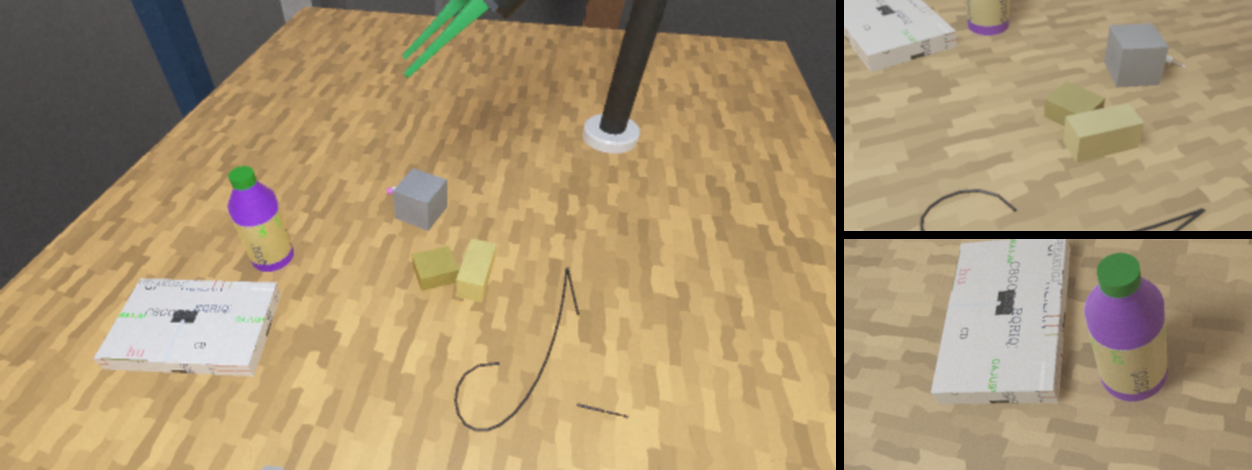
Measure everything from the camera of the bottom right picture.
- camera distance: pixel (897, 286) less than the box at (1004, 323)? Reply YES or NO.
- NO
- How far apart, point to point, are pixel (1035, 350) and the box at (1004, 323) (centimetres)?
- 4.7cm
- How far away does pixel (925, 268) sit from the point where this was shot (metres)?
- 0.638m
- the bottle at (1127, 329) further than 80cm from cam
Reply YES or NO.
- NO
